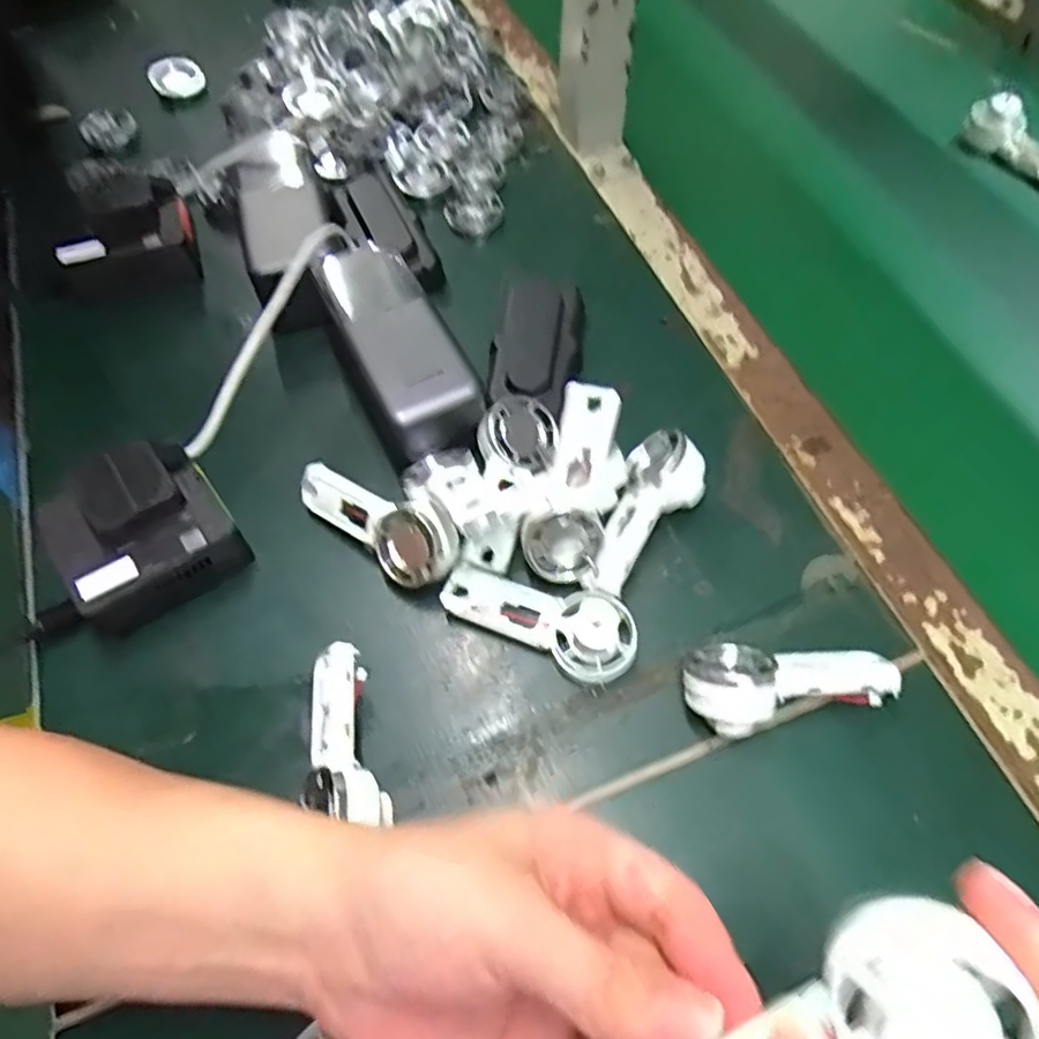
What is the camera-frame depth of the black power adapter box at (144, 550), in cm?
35.9
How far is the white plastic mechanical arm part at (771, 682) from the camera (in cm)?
32.0
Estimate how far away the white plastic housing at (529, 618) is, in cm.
34.2
